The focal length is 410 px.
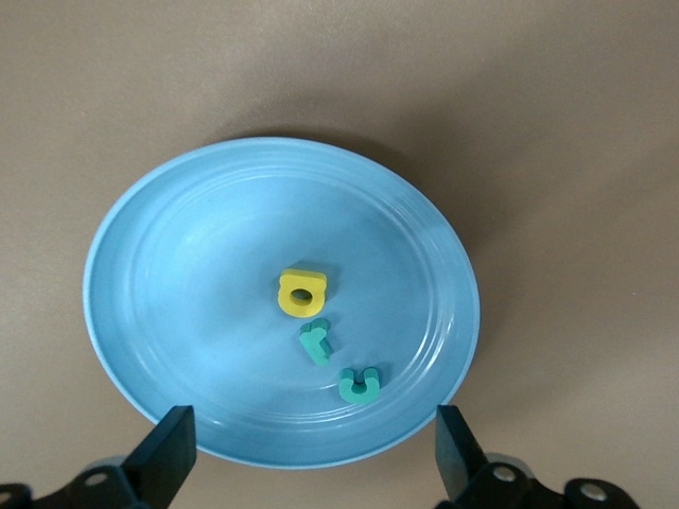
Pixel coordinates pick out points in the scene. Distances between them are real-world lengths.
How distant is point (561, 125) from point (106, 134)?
8.41 inches

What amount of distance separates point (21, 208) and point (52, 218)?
0.015 meters

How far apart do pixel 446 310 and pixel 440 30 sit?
0.133 metres

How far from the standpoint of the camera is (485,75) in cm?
18.2

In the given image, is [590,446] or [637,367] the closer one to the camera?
[637,367]

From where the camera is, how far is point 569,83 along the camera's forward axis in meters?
0.183

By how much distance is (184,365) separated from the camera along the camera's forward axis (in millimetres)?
236

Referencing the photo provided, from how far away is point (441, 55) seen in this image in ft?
0.586

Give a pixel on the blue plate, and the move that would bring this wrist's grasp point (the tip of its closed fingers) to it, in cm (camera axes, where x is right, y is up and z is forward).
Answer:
(181, 287), offset (-7.6, 4.7, 5.5)

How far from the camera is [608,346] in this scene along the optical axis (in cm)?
24.4

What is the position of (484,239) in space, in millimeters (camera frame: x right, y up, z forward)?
(74, 10, 215)

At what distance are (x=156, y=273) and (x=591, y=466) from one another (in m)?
0.314

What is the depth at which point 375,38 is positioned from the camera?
0.176m

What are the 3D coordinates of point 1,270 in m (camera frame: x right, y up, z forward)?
(-0.185, -0.006, 0.221)

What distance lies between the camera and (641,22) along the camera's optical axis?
17.4 cm

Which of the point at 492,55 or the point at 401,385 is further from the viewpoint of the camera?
the point at 401,385

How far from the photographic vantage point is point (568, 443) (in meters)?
0.277
